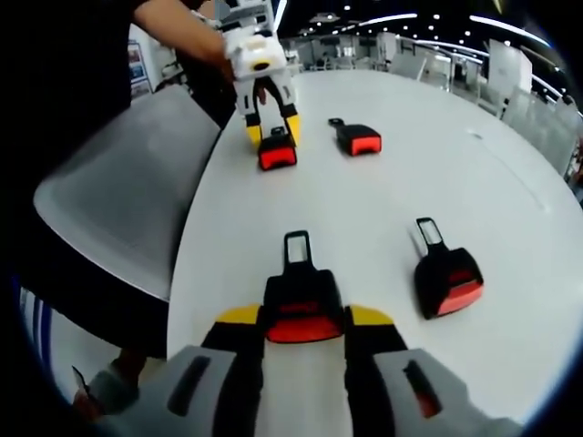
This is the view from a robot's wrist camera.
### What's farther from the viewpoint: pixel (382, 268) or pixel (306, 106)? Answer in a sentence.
The more distant is pixel (306, 106).

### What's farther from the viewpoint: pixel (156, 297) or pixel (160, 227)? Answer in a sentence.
The more distant is pixel (160, 227).

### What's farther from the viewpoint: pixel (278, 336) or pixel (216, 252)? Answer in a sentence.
The more distant is pixel (216, 252).

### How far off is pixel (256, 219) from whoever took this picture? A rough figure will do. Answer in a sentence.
Pixel (256, 219) sits about 196mm away.

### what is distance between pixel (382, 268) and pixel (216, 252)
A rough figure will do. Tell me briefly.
Approximately 151mm.

